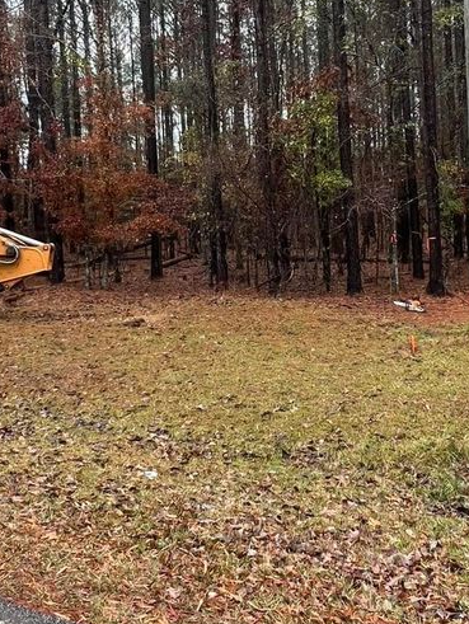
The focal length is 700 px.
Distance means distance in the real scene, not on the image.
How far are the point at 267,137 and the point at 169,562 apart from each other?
36.8 ft

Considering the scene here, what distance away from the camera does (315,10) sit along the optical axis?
14.0m

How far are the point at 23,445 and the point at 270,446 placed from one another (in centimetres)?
184

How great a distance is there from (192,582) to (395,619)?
0.92 m

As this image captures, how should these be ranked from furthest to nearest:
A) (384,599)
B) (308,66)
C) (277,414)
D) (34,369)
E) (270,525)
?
(308,66), (34,369), (277,414), (270,525), (384,599)

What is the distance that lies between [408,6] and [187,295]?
738 centimetres

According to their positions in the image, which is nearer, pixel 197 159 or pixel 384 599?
pixel 384 599

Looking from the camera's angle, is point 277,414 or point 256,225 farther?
point 256,225

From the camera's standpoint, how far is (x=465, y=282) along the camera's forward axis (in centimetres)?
1520

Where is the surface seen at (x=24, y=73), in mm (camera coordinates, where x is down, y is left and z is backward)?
(-5248, 4576, -14755)

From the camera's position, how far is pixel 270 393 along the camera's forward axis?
6697 millimetres

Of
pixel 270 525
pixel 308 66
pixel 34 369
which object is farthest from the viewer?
pixel 308 66

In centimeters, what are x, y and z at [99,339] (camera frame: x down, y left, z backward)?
(35, 184, -955)

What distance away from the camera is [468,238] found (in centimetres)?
1890

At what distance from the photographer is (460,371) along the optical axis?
721 centimetres

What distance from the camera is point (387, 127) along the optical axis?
15998mm

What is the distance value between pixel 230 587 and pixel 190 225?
1352cm

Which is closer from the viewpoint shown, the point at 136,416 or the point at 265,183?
the point at 136,416

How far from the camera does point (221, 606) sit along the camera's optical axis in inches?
123

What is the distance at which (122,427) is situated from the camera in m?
5.78

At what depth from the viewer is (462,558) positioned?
3483 millimetres

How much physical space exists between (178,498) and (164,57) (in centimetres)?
1473

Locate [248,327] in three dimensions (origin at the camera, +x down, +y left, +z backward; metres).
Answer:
(0.18, -0.20, -10.34)
